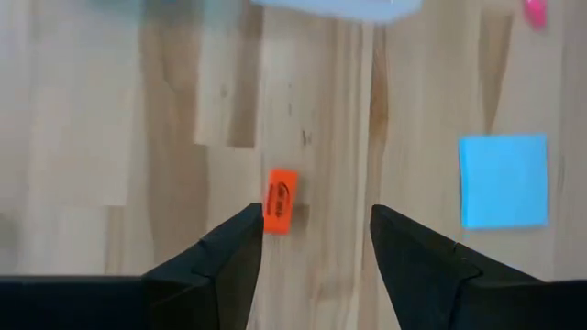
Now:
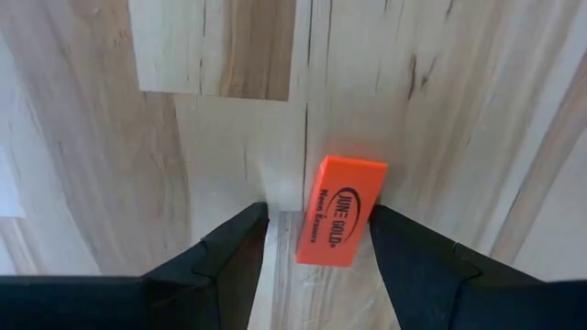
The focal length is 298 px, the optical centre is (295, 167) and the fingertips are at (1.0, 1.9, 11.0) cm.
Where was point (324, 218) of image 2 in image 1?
[272, 201]
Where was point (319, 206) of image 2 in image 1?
[270, 195]
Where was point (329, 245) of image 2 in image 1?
[276, 217]
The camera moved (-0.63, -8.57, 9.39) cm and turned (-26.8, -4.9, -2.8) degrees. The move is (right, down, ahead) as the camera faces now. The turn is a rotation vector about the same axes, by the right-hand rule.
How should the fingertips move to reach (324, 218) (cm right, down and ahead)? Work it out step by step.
Match in image 1: (272, 201)
Lens distortion: small
With the camera's turn undone = (272, 201) rotated by (26.8, 4.9, 2.8) degrees = (299, 56)
Parallax in y = 56 - 218 = -162 px
Pixels from centre = 56 - 167 = -111 px
Depth = (focal length · move down - pixels from centre · move ahead) / parallax = (298 · (-8.57) - (-111) · 9.39) / (-162) = (-2553.86 - (-1042.29)) / (-162) = -1511.57 / (-162) = 9.3 cm
Right of the camera = (x - centre x) · depth / focal length = (324 - 295) · 9.3 / 298 = 0.9 cm
Down from the camera = (y - centre y) · depth / focal length = (218 - 167) · 9.3 / 298 = 1.6 cm
Offset = (right, down, depth) - fingertips = (0.9, 1.6, 9.3) - (1.0, 1.9, 11.0) = (-0.1, -0.3, -1.7) cm
Between the fingers? yes
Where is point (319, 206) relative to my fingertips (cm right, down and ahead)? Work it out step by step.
Match in image 1: (270, 195)
Lens distortion: small
With the camera's turn undone = (270, 195) rotated by (26.8, 4.9, 2.8) degrees = (297, 49)
Parallax in y = 49 - 206 = -157 px
Pixels from centre = 49 - 167 = -118 px
Depth = (focal length · move down - pixels from centre · move ahead) / parallax = (298 · (-8.57) - (-118) · 9.39) / (-157) = (-2553.86 - (-1108.02)) / (-157) = -1445.84 / (-157) = 9.2 cm
Right of the camera = (x - centre x) · depth / focal length = (319 - 295) · 9.2 / 298 = 0.7 cm
Down from the camera = (y - centre y) · depth / focal length = (206 - 167) · 9.2 / 298 = 1.2 cm
Offset = (right, down, depth) - fingertips = (0.7, 1.2, 9.2) - (1.0, 1.9, 11.0) = (-0.3, -0.7, -1.8) cm
Between the fingers? maybe
